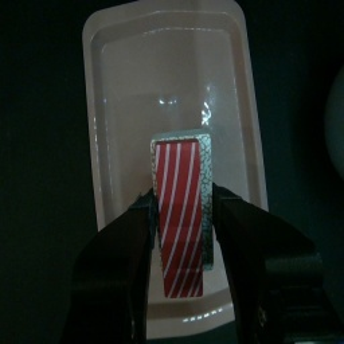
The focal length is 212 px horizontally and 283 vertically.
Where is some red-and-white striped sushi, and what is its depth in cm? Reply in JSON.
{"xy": [182, 216], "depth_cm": 11.3}
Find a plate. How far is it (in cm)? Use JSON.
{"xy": [161, 55], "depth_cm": 22.2}
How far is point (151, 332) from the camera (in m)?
0.20
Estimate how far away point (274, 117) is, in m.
0.23
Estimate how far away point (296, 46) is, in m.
0.24
